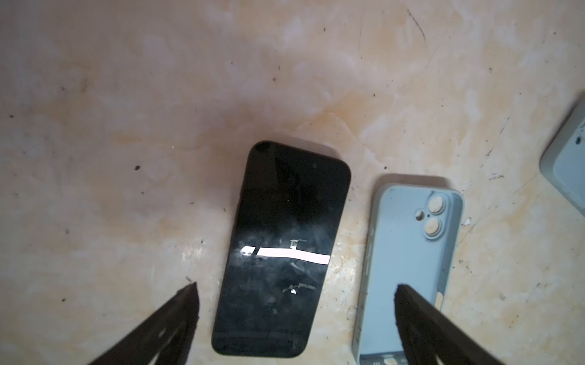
[request] Which side of the case @ [408, 268] do I nudge, left or right, so it ends up closer to the middle of the image?
[reply] right
[request] Swinging the camera right or left would put the case @ [408, 268] farther from the centre of view. Which is it?
[reply] left
